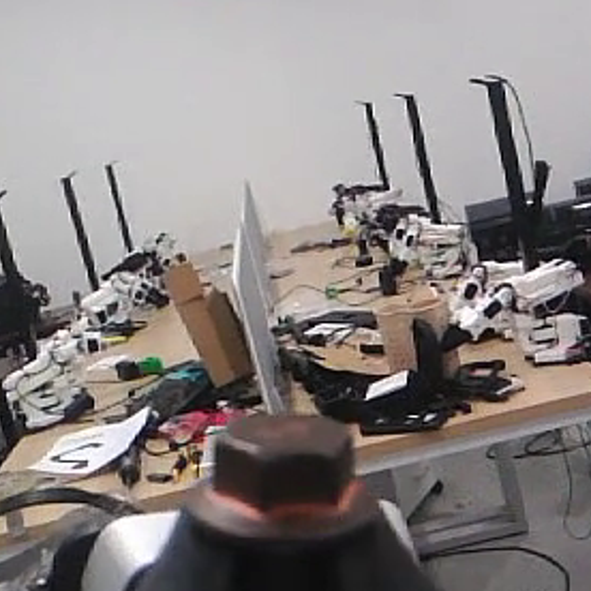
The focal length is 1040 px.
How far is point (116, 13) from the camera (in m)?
4.647
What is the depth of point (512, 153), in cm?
212.1
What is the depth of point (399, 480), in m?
3.286
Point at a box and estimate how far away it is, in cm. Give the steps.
Location: (210, 322)
Opposite edges: (199, 297), (237, 377)
Size in the image = sqrt((237 - 199)^2 + (377 - 297)^2) = 89 px
True size: about 19.5 cm
Depth = focal length * true size / size in the image = 1040 * 19.5 / 89 = 227.9 cm
